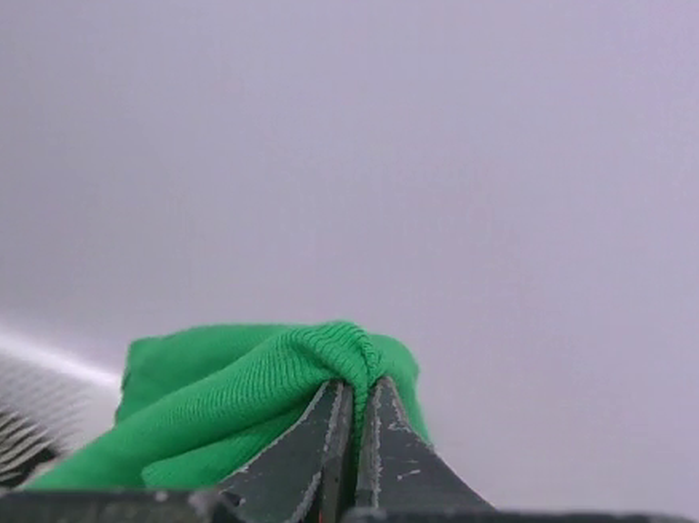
Question: Please report how much more distance separates the camera from the spot at pixel <272, 254> than from the spot at pixel <457, 145>. Tell me briefly.
Answer: 7.2cm farther.

Question: Find the depth of the spot at pixel <394, 104>. Answer in a sentence.
Answer: I'd estimate 34.0cm.

Question: What distance is the spot at pixel <675, 53> from the camera at? Answer in a sentence.
Answer: The spot at pixel <675, 53> sits about 30.4cm away.

Question: Where along the depth axis is the spot at pixel <537, 268>, counting from the camera? Tell me briefly.
Answer: Somewhere near 40.5cm.

Question: Let me know the depth of the spot at pixel <257, 147>. Answer in a sentence.
Answer: The depth is 36.9cm.

Question: how far away is the spot at pixel <627, 163> from the camera in this shot
Answer in a sentence.
Answer: The spot at pixel <627, 163> sits about 34.6cm away.

Question: Now find how far the spot at pixel <627, 163> is from the spot at pixel <272, 254>. Tell me briefly.
Answer: Approximately 22.8cm.

